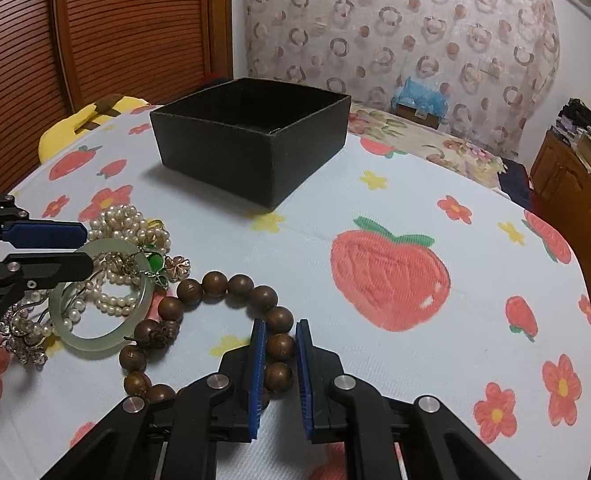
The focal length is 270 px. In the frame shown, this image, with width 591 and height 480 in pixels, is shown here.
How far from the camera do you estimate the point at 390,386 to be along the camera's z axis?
4.31 inches

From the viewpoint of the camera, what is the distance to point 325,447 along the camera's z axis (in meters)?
0.09

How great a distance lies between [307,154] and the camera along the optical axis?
7.77 inches

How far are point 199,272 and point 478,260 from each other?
19.1cm

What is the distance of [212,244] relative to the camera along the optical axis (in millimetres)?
166

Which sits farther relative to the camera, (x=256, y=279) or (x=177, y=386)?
(x=256, y=279)

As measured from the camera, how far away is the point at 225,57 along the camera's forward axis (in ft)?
5.89

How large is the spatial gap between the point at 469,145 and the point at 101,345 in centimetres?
139.8

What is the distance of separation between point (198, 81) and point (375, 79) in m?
1.25

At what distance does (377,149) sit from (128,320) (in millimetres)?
267

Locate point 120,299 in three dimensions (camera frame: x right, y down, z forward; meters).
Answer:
(-0.100, 0.032, 0.130)

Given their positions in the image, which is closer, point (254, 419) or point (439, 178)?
point (254, 419)

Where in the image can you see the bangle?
(105, 340)

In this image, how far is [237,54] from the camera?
1.88m

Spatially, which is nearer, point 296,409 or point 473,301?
point 296,409

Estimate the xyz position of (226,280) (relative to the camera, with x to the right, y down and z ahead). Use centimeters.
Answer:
(-3.6, 2.1, 13.7)

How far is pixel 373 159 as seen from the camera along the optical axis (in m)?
0.25

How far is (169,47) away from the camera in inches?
33.21
